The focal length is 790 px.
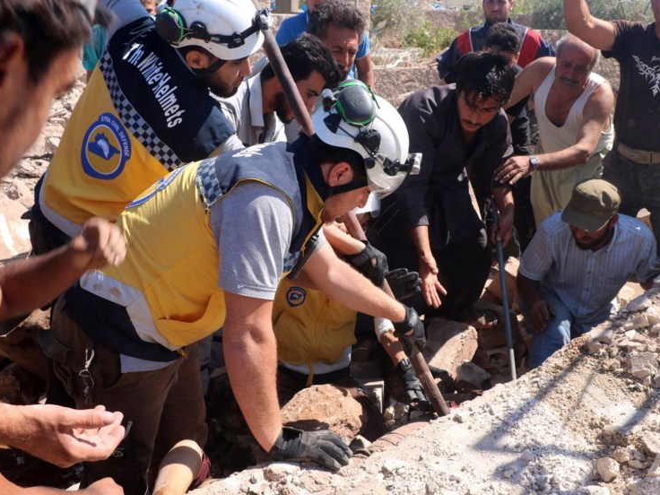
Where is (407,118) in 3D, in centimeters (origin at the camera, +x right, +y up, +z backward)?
(45, 74, -455)

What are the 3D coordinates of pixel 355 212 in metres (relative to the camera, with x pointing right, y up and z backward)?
(0.14, 0.19, -4.35)

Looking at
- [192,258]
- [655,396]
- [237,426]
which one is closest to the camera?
[192,258]

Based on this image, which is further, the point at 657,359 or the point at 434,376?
the point at 434,376

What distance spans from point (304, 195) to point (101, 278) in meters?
0.80

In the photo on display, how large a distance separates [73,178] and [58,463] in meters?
1.49

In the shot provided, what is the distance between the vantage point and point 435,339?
15.7ft

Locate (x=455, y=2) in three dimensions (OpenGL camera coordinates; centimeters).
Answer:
(502, 985, -3175)

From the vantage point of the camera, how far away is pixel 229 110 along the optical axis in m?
3.52

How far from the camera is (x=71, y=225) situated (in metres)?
3.39

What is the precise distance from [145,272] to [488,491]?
55.8 inches

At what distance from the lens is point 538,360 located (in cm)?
473

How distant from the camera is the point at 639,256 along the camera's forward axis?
470 cm

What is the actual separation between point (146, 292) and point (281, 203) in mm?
621

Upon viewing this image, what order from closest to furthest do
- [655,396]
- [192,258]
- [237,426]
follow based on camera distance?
1. [192,258]
2. [655,396]
3. [237,426]

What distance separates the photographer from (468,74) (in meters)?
4.38

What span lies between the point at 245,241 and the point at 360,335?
2.30 meters

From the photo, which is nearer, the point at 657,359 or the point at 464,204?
the point at 657,359

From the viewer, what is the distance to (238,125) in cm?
367

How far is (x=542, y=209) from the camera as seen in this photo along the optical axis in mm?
5641

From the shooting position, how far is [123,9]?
3521mm

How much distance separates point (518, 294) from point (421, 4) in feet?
54.5
